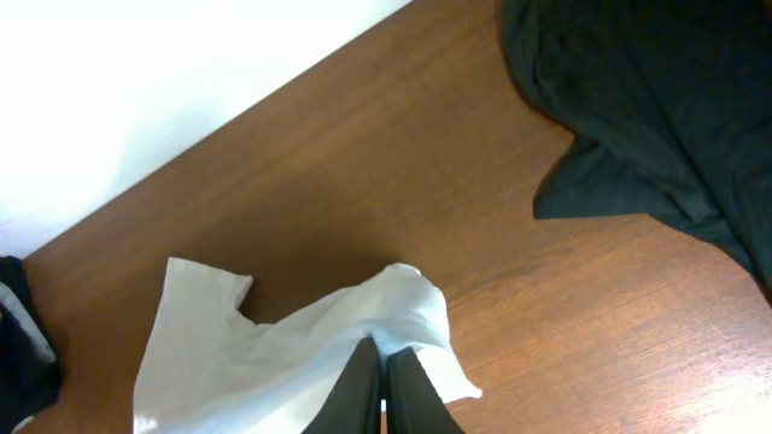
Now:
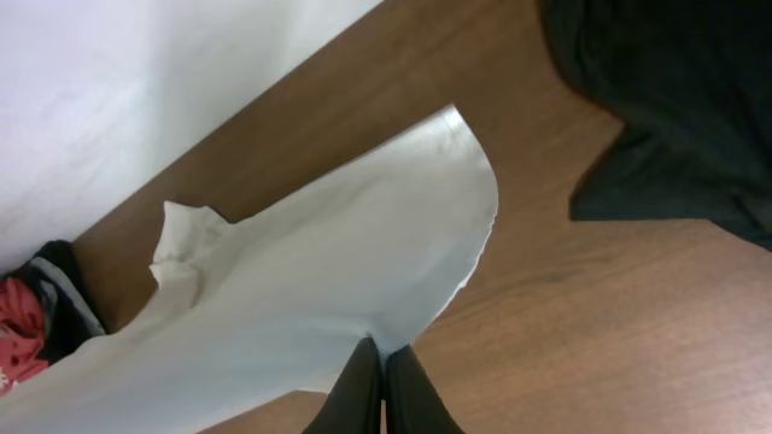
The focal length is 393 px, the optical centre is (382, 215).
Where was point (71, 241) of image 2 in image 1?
[23, 258]
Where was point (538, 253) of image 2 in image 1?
[508, 249]
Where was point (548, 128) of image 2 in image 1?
[511, 140]
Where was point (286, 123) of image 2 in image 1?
[268, 137]
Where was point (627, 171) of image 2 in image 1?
[580, 175]
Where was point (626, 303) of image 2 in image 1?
[587, 290]
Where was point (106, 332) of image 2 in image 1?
[56, 354]
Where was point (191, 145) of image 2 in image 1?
[168, 157]
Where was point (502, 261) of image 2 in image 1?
[475, 257]
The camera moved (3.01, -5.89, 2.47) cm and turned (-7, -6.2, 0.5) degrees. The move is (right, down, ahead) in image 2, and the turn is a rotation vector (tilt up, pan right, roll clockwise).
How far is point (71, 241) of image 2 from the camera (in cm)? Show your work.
Match in image 1: (23, 258)
Lens distortion: small
With the camera's turn undone = (23, 258) rotated by (7, 6.2, -0.5) degrees = (96, 211)
Disparity in y = 211 - 241 = -30 px
Pixels from centre = 211 - 215 = -4 px
Depth = (focal length · move down - pixels from centre · move ahead) / disparity = (393 · (-5.89) - (-4) · 2.47) / (-30) = (-2314.77 - (-9.88)) / (-30) = -2304.89 / (-30) = 76.8 cm
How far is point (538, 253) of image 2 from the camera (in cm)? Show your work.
Match in image 1: (508, 249)
Lens distortion: small
With the camera's turn undone = (508, 249) rotated by (7, 6.2, -0.5) degrees = (556, 200)
Disparity in y = 200 - 253 = -53 px
Pixels from centre = 200 - 215 = -15 px
Depth = (focal length · move down - pixels from centre · move ahead) / disparity = (393 · (-5.89) - (-15) · 2.47) / (-53) = (-2314.77 - (-37.05)) / (-53) = -2277.72 / (-53) = 43.0 cm
